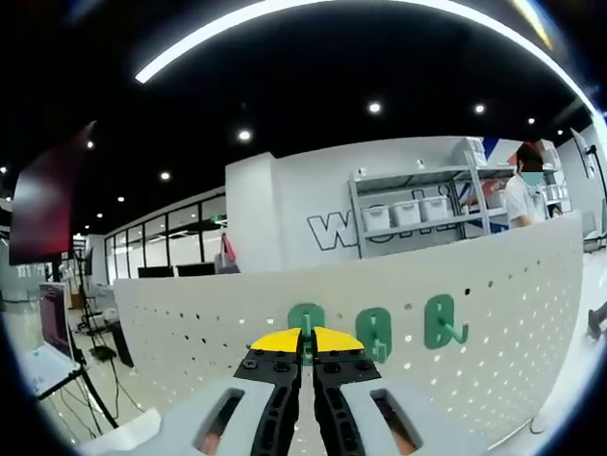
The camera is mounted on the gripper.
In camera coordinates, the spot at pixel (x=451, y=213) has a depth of 222.9 cm.
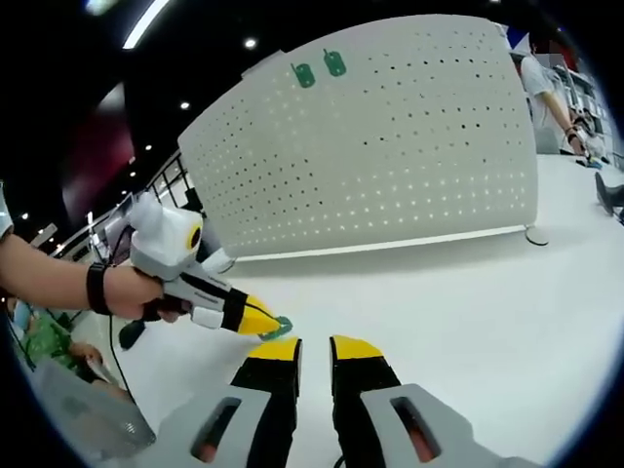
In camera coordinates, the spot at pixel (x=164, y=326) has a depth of 33.1 cm.
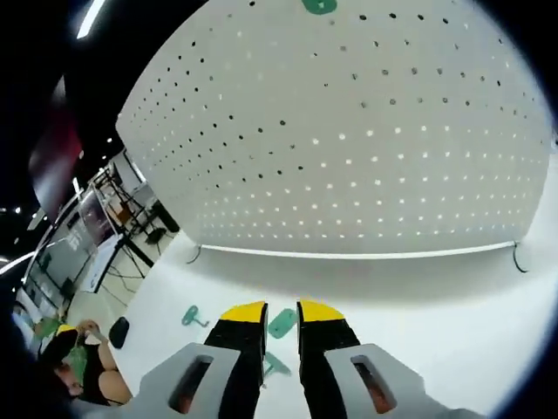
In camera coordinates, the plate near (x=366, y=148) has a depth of 14.5 cm.
